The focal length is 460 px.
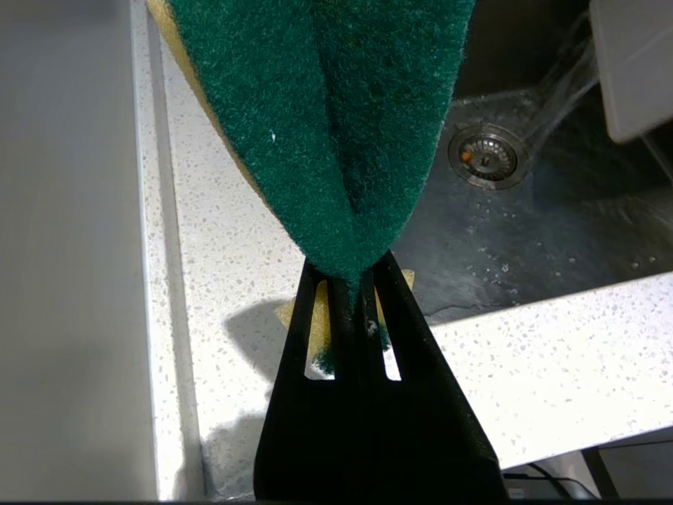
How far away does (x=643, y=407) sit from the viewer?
0.31m

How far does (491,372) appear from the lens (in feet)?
1.03

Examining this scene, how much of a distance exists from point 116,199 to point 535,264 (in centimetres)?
51.8

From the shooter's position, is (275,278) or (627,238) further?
(627,238)

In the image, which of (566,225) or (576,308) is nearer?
(576,308)

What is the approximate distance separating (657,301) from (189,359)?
13.24 inches

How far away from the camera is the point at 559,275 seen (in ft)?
1.99

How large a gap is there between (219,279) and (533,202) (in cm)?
50.7

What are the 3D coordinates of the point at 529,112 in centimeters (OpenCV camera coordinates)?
(31.5, -22.9, 76.7)

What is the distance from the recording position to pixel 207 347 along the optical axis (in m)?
0.32

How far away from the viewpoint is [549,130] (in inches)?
29.42

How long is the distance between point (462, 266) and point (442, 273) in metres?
0.03

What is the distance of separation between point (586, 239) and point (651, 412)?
379mm

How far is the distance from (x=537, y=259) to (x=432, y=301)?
0.16 metres

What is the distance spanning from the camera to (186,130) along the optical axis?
39.1cm

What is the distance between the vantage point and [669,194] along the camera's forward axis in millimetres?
682

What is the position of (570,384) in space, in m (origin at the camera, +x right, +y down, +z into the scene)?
(0.156, 0.089, 0.313)

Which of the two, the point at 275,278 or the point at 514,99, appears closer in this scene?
the point at 275,278

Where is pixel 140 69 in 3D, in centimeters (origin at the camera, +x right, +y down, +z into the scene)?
(-17.0, -15.8, 38.6)

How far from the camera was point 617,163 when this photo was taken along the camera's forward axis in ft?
2.36

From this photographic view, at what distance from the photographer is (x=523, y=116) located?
0.76 meters
